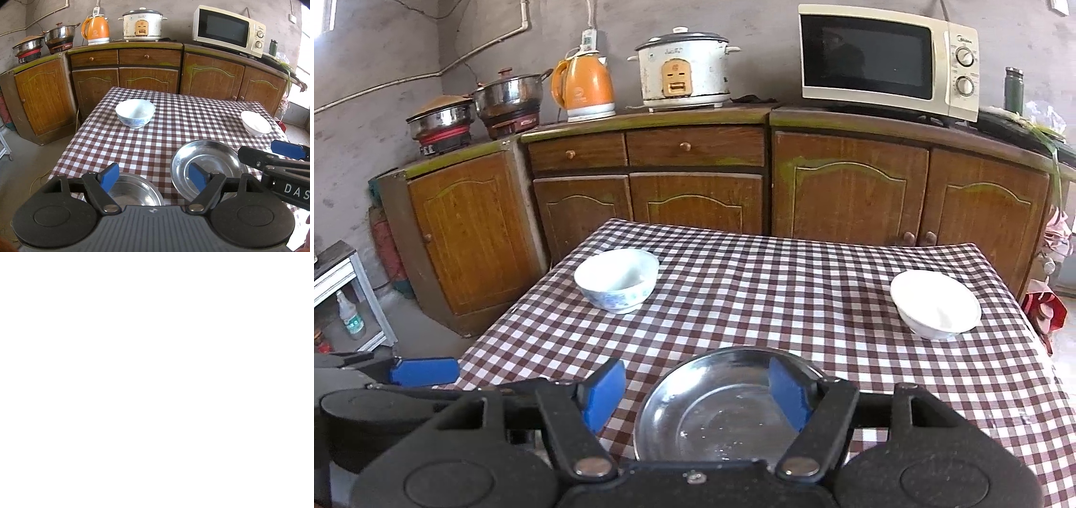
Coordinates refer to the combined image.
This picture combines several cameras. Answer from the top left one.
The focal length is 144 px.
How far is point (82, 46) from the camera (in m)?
0.777
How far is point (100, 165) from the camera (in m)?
0.354
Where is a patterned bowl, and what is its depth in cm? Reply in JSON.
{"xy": [135, 112], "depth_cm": 51.3}
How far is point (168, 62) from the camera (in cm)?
76.2
